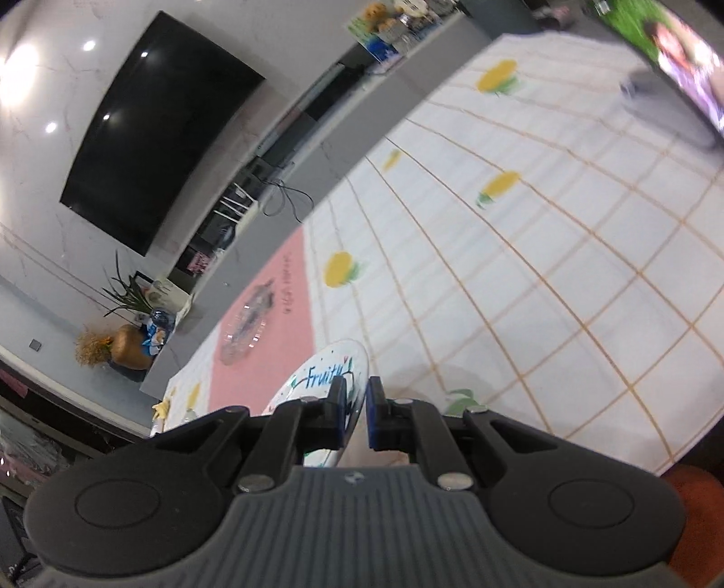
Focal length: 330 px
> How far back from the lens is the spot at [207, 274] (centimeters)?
About 172.8 centimeters
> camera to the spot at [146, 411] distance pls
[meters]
About 2.203 meters
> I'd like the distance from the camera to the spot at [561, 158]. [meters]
About 0.225 meters
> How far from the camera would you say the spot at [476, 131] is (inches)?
About 13.2 inches
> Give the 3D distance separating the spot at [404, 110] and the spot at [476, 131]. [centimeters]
About 116.3 centimeters
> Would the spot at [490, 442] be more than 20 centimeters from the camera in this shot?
No
